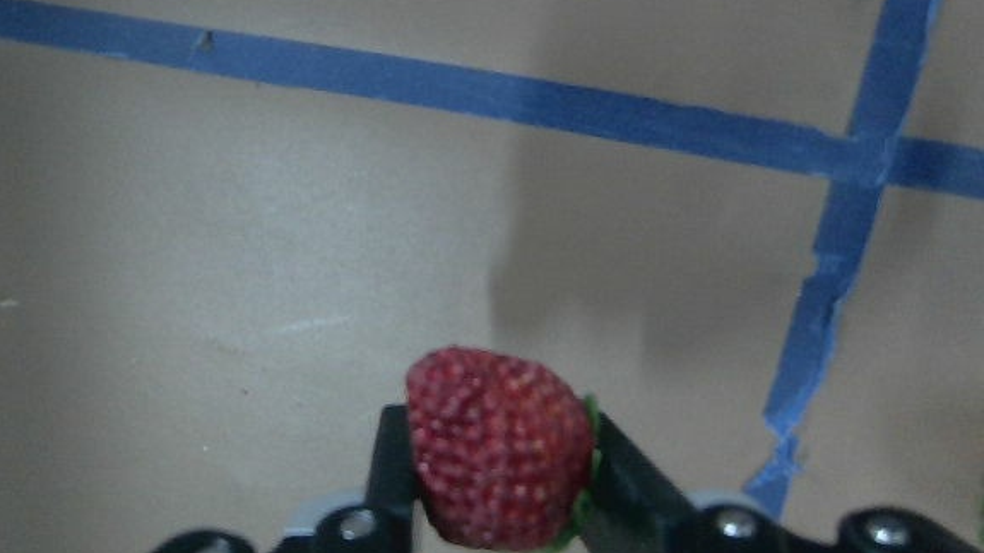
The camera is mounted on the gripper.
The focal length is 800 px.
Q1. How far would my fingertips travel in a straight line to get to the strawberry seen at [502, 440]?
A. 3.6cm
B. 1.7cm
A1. A. 3.6cm

